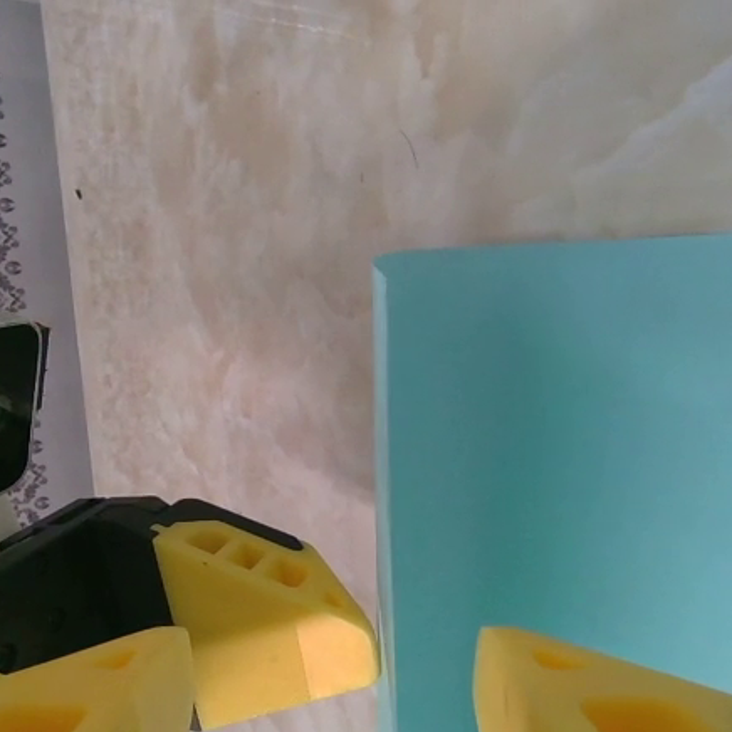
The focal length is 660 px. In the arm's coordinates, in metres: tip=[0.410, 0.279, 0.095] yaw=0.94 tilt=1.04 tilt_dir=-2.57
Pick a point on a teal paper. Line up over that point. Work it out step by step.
Teal paper: pixel (623, 444)
Going straight down, the gripper lands at: (674, 547)
Error right in the picture ≈ -0.011 m
Error up in the picture ≈ 0.020 m
Picture right, in the arm's axes = (cos(yaw), sin(yaw)) = (cos(0.94), sin(0.94)) = (0.590, 0.808)
Picture up, in the arm's axes = (-sin(yaw), cos(yaw)) = (-0.808, 0.590)
Move = error right × picture right + error up × picture up = -0.011 × (0.590, 0.808) + 0.020 × (-0.808, 0.590) = (-0.023, 0.003) m
New position = tip + move = (0.410, 0.279) + (-0.023, 0.003) = (0.387, 0.282) m
Length of the move = √((-0.023)² + 0.003²) = 0.023 m
Lined up before the move (within 0.02 m)? 0.023 ≥ 0.02, so no
